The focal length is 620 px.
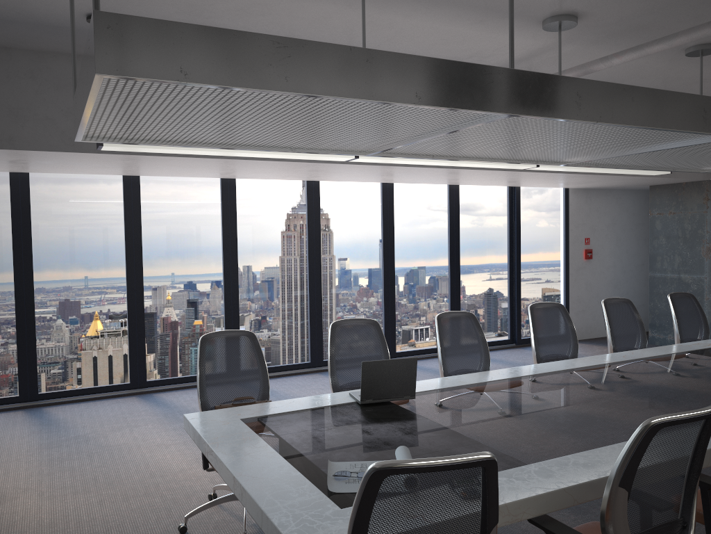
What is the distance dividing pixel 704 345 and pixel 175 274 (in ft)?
18.7

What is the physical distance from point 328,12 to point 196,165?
98.0 inches

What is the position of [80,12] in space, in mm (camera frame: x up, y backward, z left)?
(1730, -4199, 1877)

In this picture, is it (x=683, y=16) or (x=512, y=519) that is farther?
(x=683, y=16)

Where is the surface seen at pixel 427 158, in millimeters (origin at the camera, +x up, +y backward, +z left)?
(709, -4020, -469)

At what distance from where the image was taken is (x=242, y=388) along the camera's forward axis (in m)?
4.12

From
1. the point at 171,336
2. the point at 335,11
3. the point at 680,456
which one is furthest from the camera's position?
the point at 171,336

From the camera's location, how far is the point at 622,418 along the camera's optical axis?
3458mm

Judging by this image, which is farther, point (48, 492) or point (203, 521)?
point (48, 492)

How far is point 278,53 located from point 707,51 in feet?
15.1

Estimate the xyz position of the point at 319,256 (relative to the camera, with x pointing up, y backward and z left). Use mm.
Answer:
(145, -8305, 482)

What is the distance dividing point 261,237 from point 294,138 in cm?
477

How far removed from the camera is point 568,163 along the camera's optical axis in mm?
4474

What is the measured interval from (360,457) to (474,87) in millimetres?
1743

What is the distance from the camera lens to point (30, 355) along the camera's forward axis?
6.77 meters

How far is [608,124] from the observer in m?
2.90

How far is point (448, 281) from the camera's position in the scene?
9.29 m

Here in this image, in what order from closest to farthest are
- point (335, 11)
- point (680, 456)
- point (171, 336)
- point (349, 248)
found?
point (680, 456)
point (335, 11)
point (171, 336)
point (349, 248)

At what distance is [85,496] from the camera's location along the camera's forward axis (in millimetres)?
4340

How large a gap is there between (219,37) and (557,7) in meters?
3.08

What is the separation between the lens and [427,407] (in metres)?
3.74

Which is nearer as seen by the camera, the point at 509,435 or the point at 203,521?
the point at 509,435

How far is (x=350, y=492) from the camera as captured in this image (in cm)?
251
